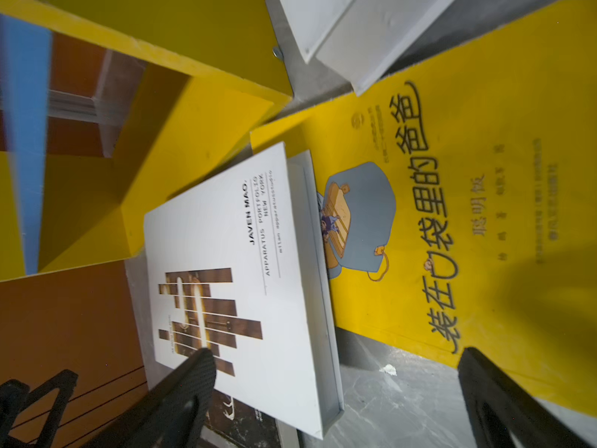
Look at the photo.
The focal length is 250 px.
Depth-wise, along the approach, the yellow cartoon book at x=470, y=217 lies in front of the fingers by 40 mm.
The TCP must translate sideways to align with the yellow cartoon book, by 63 mm to the right.
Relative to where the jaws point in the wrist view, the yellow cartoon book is 36 mm up.
